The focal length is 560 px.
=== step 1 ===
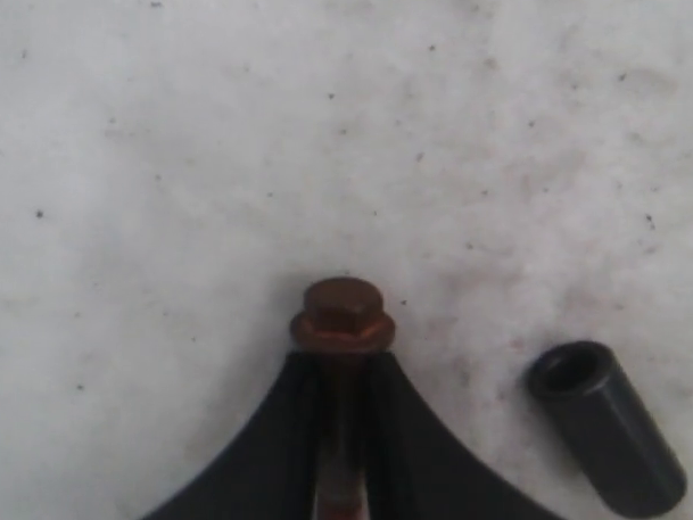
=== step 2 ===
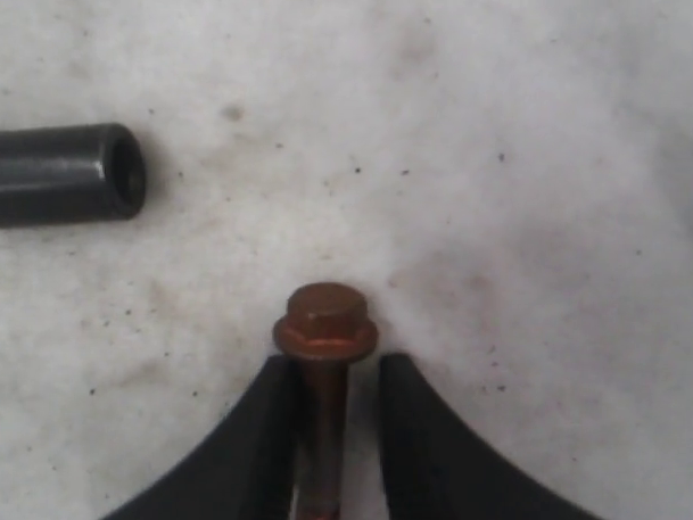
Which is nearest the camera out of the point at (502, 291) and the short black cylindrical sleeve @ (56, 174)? the short black cylindrical sleeve @ (56, 174)
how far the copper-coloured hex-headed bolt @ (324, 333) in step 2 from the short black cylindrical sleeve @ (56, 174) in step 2 about 0.052 metres
